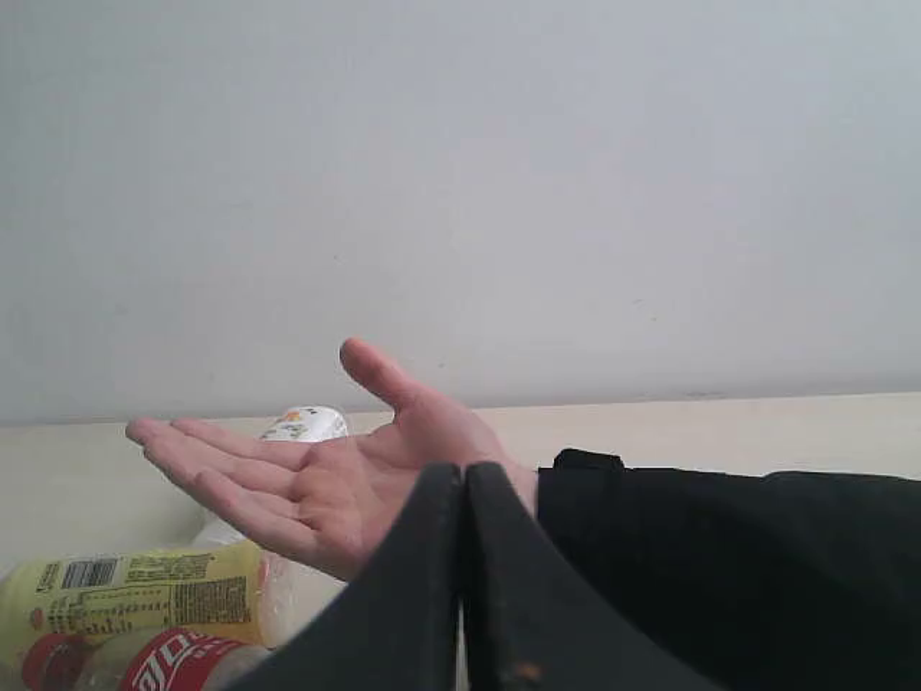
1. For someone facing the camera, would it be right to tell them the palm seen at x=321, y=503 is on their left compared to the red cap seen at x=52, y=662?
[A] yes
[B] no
[A]
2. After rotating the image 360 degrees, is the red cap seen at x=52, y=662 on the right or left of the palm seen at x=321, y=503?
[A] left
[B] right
[A]
